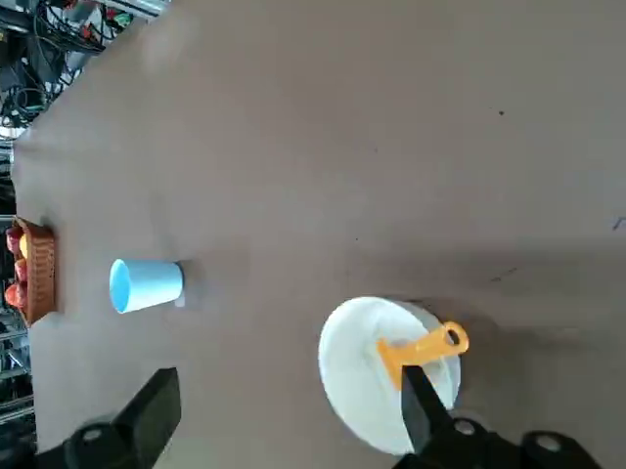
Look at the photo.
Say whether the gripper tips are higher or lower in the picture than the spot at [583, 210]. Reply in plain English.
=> In the picture, the gripper tips appear lower than the spot at [583, 210].
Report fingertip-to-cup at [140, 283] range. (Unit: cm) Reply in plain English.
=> Close to 42.3 centimeters.
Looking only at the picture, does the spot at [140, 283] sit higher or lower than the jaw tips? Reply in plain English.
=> In the picture, the spot at [140, 283] appears higher than the jaw tips.
